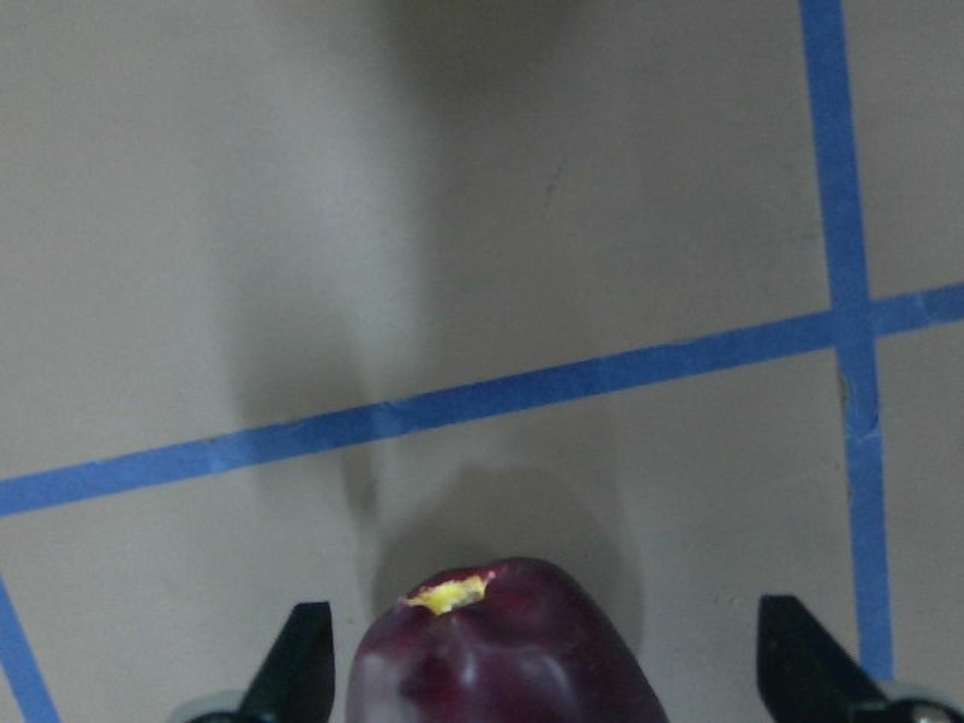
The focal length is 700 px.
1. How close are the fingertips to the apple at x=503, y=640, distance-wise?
1.1 centimetres
